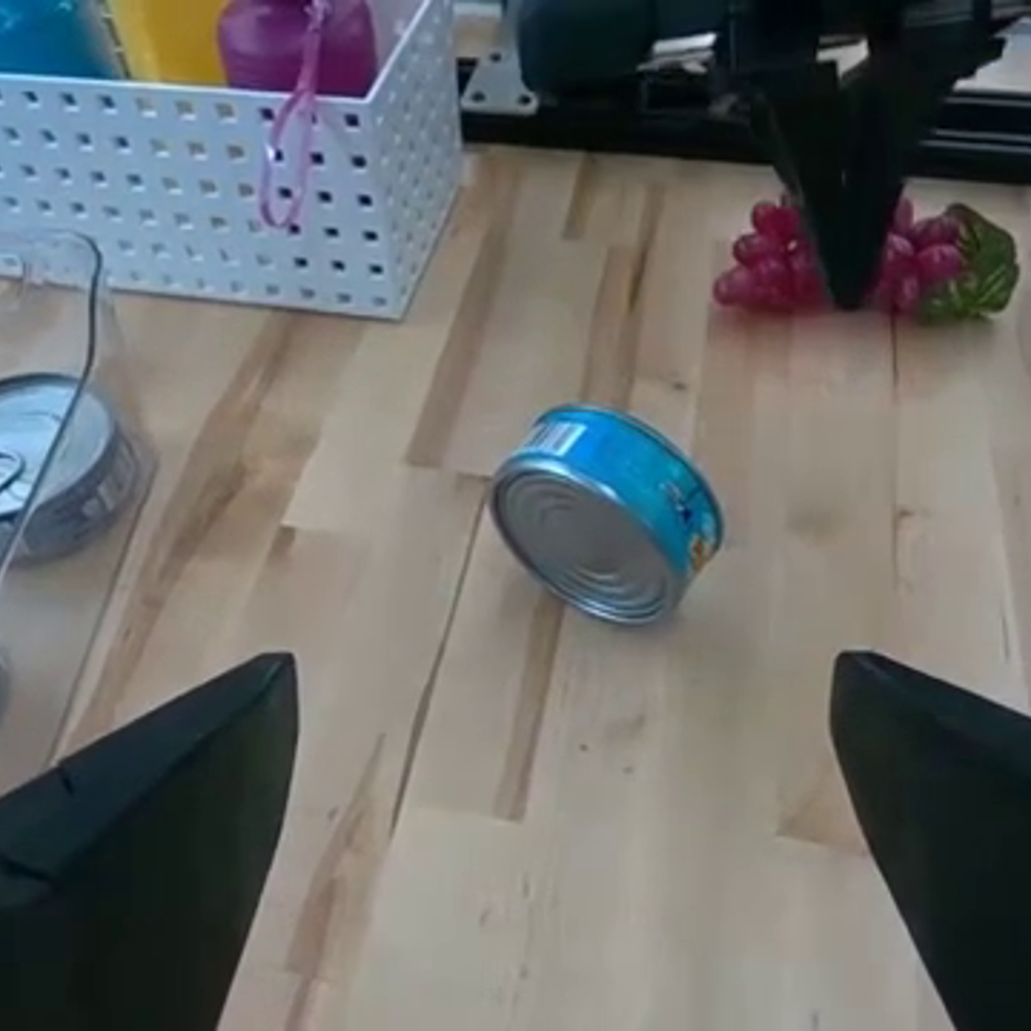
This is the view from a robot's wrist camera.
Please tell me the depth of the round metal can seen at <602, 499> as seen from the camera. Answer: 0.314 m
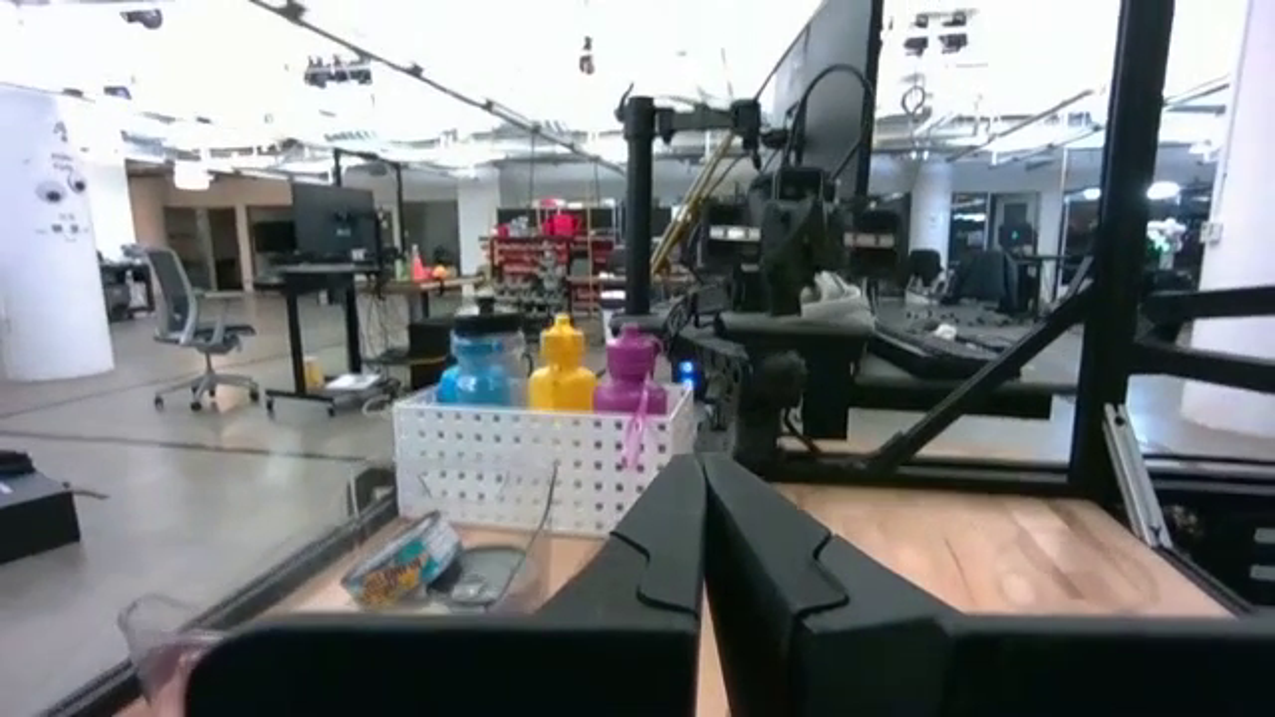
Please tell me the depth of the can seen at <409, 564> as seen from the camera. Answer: 0.448 m
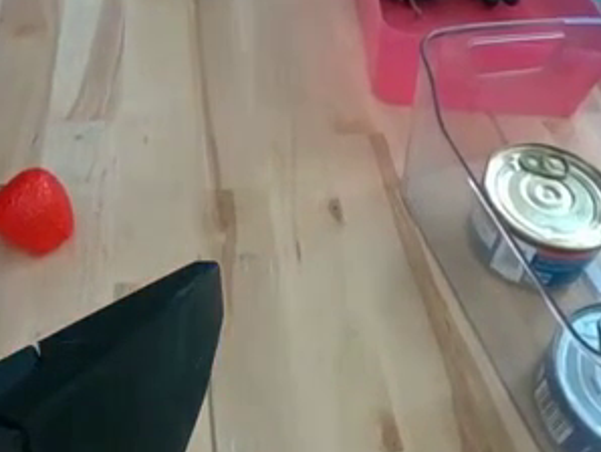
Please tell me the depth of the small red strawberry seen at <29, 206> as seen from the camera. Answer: 0.332 m
